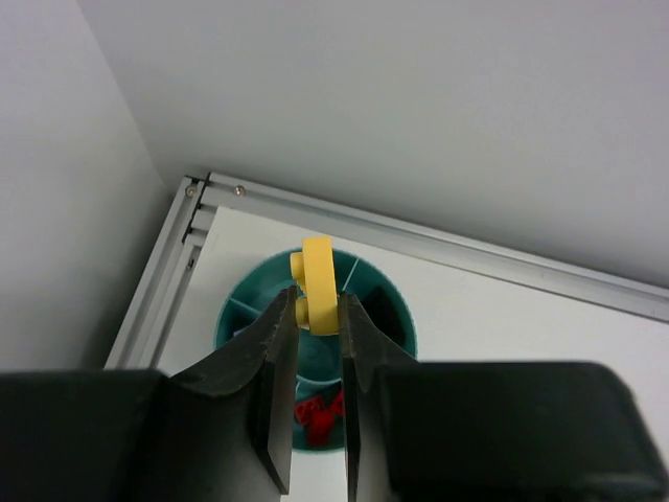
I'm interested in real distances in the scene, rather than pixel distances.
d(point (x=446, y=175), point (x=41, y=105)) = 33.3 cm
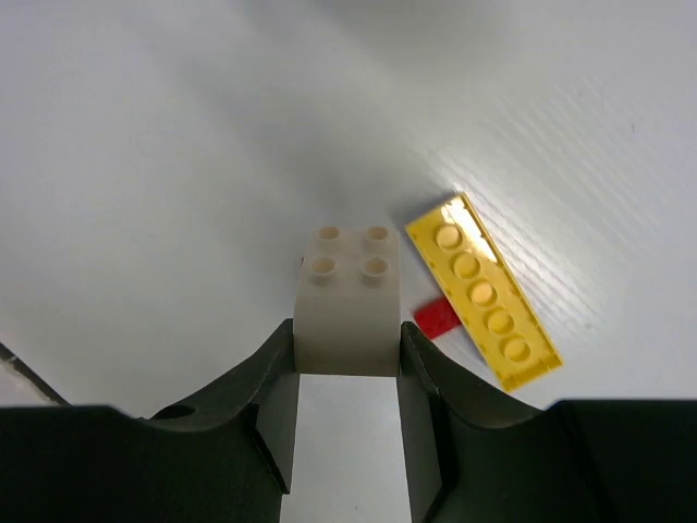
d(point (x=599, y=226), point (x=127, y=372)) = 28.4 cm
